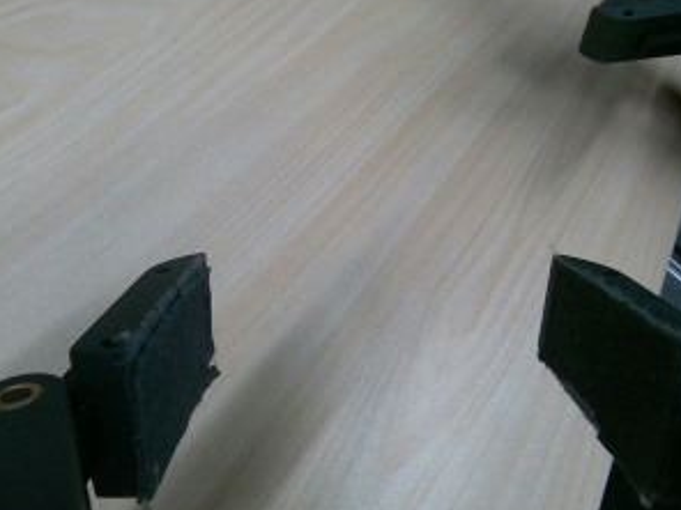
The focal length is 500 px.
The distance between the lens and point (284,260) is 16.5 cm.
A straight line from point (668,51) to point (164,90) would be 19.3 cm long.
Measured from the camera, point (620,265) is 22.1 cm away.
